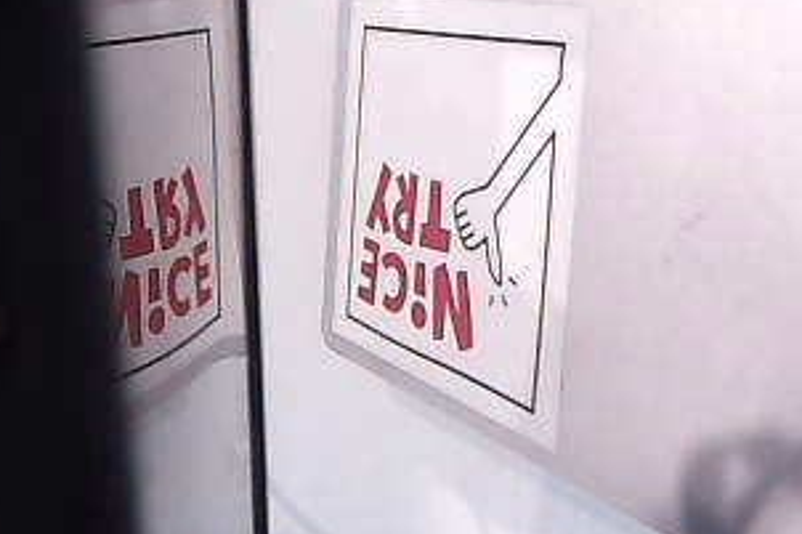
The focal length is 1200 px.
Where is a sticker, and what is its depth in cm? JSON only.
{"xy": [460, 134], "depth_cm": 27.2}
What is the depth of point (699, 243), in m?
0.211
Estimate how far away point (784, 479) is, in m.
0.196
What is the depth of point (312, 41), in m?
0.374
